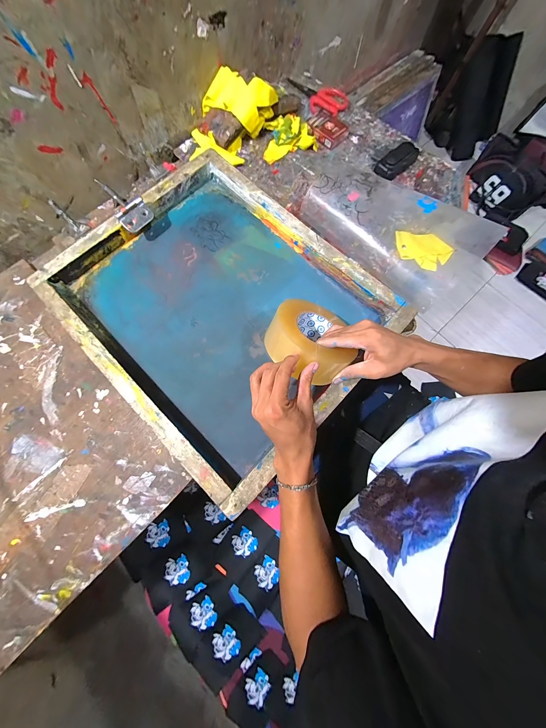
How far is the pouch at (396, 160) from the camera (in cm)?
56.2
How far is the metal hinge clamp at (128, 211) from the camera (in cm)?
48.2
